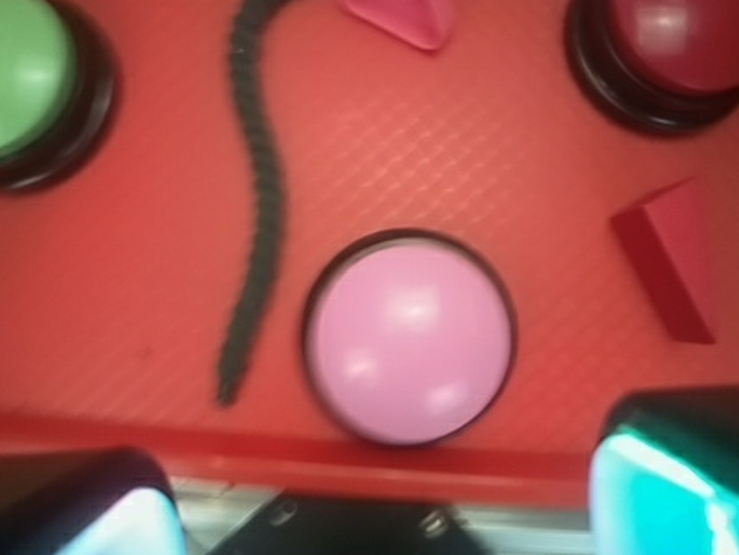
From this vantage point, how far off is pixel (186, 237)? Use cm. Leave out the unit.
24.4

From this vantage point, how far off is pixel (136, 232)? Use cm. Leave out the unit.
24.4

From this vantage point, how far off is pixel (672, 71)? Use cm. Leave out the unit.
20.9

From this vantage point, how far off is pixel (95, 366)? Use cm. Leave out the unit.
24.2

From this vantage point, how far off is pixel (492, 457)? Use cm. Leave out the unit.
23.2

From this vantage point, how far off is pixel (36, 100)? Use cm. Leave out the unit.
21.7

